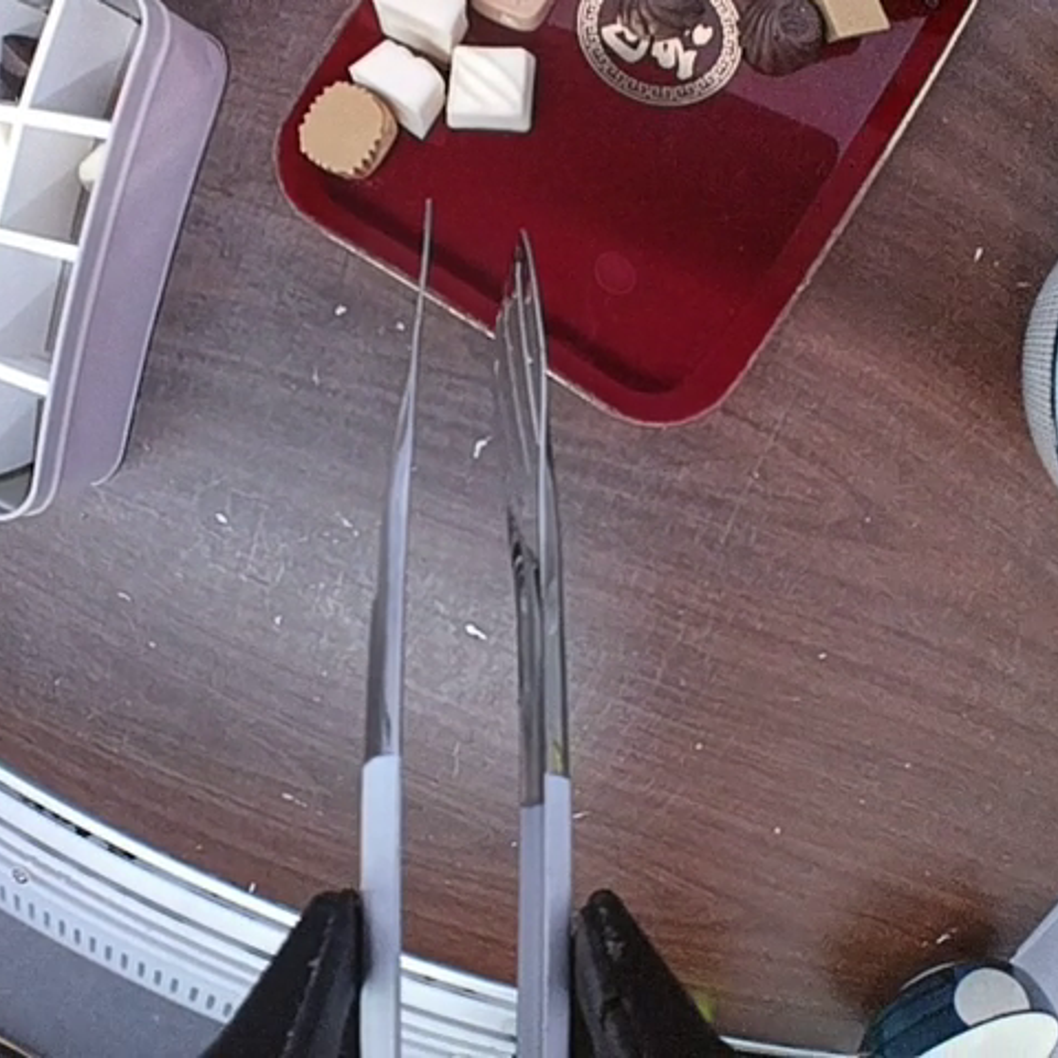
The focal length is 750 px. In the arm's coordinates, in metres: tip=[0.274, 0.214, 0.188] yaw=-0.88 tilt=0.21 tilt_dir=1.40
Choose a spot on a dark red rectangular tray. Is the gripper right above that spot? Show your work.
Dark red rectangular tray: at (688, 243)
Spot straight below the gripper: (530, 549)
Gap right in the picture ≈ 0.053 m
Gap up in the picture ≈ 0.105 m
Picture right, in the arm's axes = (cos(yaw), sin(yaw)) = (cos(-0.88), sin(-0.88)) = (0.637, -0.771)
Picture up, in the arm's axes = (-sin(yaw), cos(yaw)) = (0.771, 0.637)
Move = gap right × picture right + gap up × picture up = 0.053 × (0.637, -0.771) + 0.105 × (0.771, 0.637) = (0.115, 0.026) m
Goal = tip + move = (0.274, 0.214) + (0.115, 0.026) = (0.389, 0.240) m
Length of the move = √(0.115² + 0.026²) = 0.118 m
Lined up (within 0.02 m)? 0.118 ≥ 0.02, so no
